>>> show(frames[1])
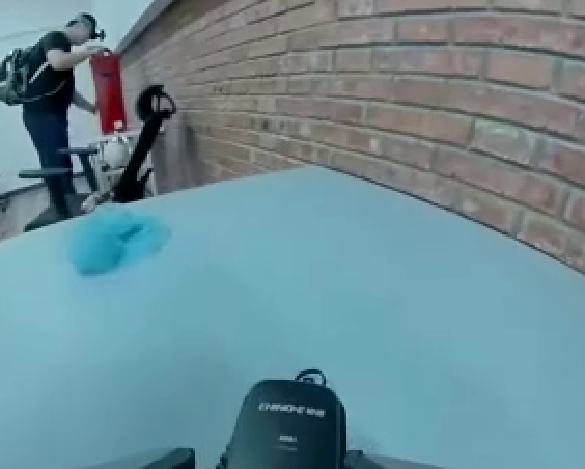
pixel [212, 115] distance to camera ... 139 cm
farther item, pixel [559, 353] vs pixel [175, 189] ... pixel [175, 189]
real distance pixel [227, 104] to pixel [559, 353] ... 130 cm
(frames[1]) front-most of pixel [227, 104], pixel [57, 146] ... pixel [227, 104]
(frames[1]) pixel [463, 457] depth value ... 17 cm
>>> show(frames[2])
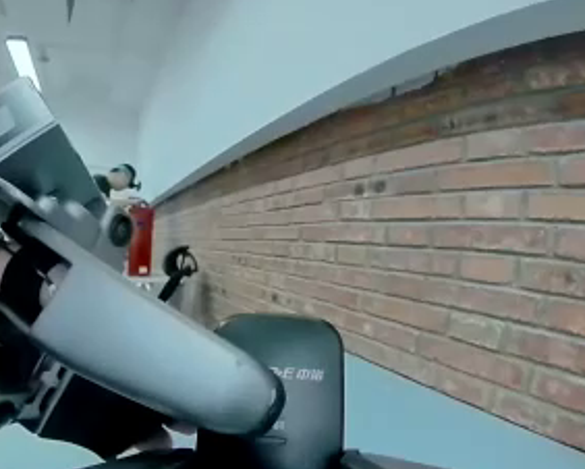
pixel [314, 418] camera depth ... 9 cm
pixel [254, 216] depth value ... 136 cm
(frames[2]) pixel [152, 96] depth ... 353 cm
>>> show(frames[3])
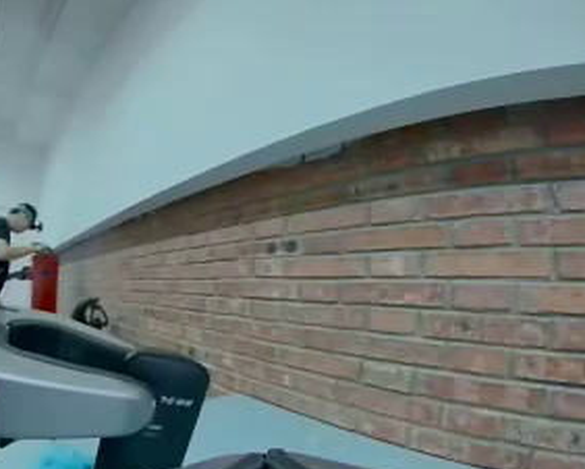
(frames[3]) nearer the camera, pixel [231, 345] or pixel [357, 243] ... pixel [357, 243]
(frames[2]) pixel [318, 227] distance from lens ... 98 cm
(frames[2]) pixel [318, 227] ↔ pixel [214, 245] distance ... 93 cm
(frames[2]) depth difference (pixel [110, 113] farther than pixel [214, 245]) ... 278 cm
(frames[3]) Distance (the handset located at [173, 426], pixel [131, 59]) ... 212 cm
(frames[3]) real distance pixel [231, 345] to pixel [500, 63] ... 96 cm
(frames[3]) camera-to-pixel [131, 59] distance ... 168 cm
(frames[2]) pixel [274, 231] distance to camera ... 121 cm
